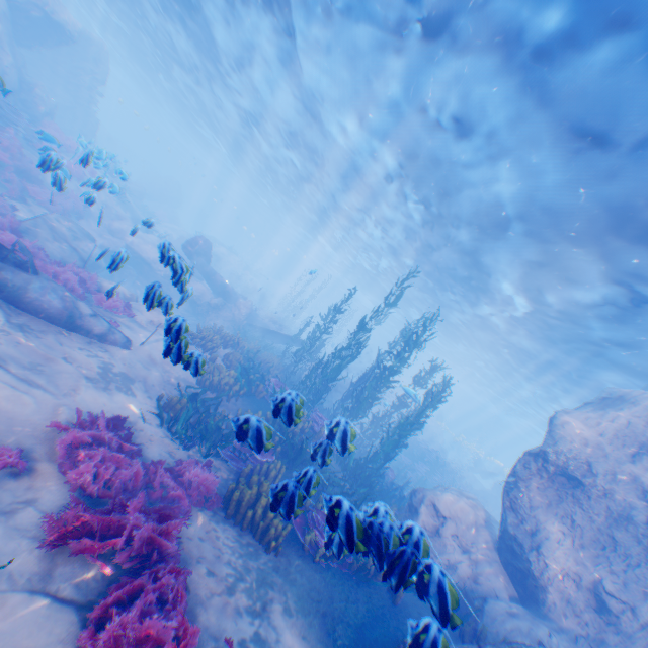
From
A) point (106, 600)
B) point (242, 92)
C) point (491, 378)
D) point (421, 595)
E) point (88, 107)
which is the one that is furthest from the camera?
point (491, 378)

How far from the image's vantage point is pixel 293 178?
99.9 ft

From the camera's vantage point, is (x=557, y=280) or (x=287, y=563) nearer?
(x=287, y=563)

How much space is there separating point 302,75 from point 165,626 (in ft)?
63.1

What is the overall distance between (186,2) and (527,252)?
21870 millimetres

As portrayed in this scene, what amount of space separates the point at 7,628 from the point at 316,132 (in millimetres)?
21662

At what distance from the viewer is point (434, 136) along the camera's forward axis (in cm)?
1244

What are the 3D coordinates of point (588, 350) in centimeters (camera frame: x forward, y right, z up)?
(1762, 1440, -146)

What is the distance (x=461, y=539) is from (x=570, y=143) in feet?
38.4

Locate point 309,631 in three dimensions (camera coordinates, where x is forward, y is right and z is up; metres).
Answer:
(5.04, -0.23, -4.78)

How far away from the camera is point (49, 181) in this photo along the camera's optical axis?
17.1 m

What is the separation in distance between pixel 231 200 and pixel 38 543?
6794 cm

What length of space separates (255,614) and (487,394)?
5593 centimetres

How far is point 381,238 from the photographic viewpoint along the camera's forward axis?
26656 mm

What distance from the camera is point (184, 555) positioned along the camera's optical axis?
199 inches

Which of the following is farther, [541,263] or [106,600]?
[541,263]

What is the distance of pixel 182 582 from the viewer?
429 cm

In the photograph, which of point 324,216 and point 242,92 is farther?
point 324,216

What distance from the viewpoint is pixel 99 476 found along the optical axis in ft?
17.3

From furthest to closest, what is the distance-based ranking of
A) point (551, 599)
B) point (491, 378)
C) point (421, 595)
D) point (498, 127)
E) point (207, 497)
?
1. point (491, 378)
2. point (498, 127)
3. point (551, 599)
4. point (207, 497)
5. point (421, 595)

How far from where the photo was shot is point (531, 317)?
63.1ft

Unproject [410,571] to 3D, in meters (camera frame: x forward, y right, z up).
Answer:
(3.92, 1.05, -3.00)

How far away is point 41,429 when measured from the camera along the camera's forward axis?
5.63m
